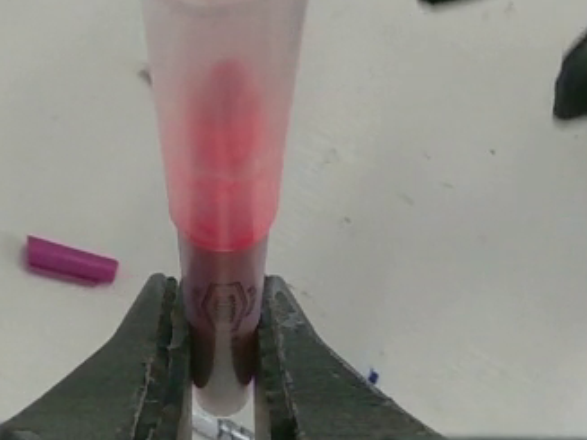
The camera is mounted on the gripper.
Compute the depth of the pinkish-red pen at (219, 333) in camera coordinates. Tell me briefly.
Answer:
The distance between the lens and the pinkish-red pen at (219, 333) is 11.3 cm.
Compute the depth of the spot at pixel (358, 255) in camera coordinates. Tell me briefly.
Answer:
The distance between the lens and the spot at pixel (358, 255) is 40.5 cm.
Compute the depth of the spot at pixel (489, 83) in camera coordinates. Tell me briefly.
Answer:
The distance between the lens and the spot at pixel (489, 83) is 50.5 cm.
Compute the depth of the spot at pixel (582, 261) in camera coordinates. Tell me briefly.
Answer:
The distance between the lens and the spot at pixel (582, 261) is 45.9 cm.
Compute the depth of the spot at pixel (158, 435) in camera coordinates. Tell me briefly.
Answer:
The distance between the lens and the spot at pixel (158, 435) is 7.9 cm.
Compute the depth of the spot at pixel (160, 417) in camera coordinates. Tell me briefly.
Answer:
The distance between the lens and the spot at pixel (160, 417) is 8.3 cm.
